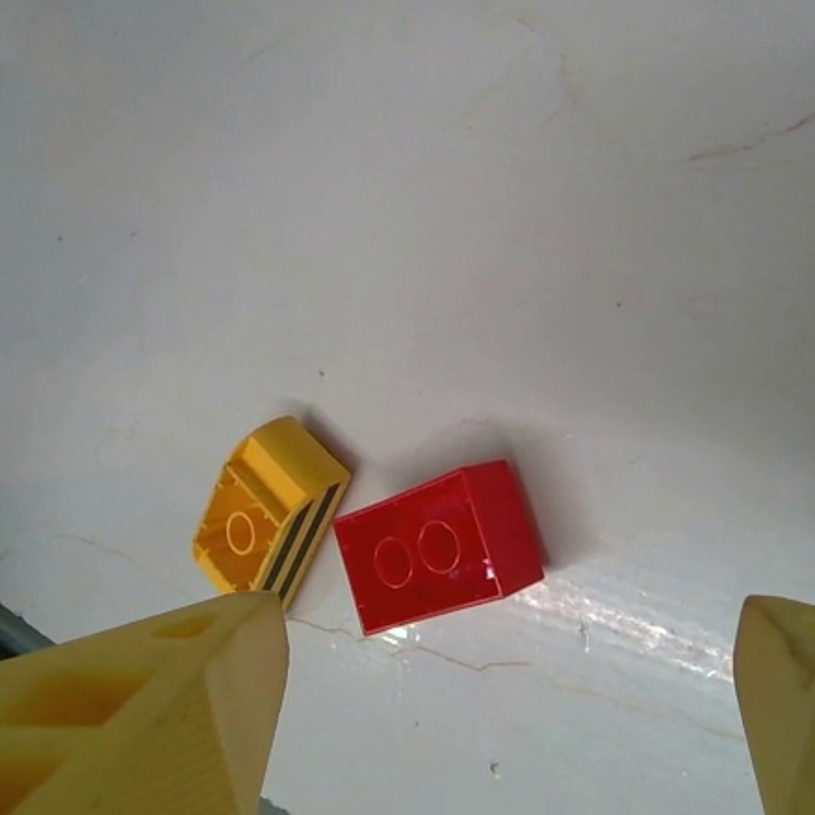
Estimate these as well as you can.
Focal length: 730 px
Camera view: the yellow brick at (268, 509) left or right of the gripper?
I'd say left.
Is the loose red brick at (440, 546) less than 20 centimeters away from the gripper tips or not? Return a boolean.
true
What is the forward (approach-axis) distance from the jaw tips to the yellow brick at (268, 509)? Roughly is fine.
10 centimeters in the pointing direction.
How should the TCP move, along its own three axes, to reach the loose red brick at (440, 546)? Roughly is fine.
You'd move 2 centimeters to the left, 5 centimeters down and 7 centimeters forward.
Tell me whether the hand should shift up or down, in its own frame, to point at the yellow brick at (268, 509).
In gripper coordinates, pointing straight at the yellow brick at (268, 509) requires the gripper to move down.
